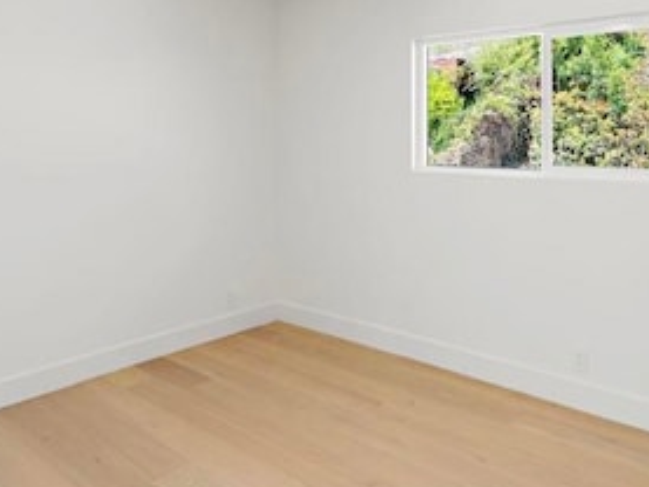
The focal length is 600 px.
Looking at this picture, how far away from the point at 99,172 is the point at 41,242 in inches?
18.9

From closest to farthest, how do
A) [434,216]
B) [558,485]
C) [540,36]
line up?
[558,485] < [540,36] < [434,216]

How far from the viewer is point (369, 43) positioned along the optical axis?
3.78 metres

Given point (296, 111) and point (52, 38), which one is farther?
point (296, 111)

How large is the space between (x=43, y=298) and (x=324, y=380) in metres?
1.59

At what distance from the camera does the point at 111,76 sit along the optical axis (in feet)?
11.7

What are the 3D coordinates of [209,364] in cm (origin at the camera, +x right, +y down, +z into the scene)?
(-66, 68, 389)

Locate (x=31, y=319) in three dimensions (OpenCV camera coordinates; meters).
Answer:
(-1.52, 0.36, 3.51)

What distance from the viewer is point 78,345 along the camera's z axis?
371cm

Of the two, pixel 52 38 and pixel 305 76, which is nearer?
pixel 52 38

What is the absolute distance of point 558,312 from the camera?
10.1 ft

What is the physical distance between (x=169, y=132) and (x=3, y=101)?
95 centimetres

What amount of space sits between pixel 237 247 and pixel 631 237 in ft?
8.61

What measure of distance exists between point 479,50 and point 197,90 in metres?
1.86

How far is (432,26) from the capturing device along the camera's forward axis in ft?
11.2

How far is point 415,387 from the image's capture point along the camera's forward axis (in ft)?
11.3

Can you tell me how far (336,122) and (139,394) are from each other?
1996mm

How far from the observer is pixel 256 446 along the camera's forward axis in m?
2.93

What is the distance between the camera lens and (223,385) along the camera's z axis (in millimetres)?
3585

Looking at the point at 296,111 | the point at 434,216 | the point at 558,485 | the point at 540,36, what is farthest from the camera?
the point at 296,111

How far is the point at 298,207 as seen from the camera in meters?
4.42

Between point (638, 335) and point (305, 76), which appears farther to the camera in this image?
point (305, 76)

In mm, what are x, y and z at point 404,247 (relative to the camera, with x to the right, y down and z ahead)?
(520, 2, 3795)
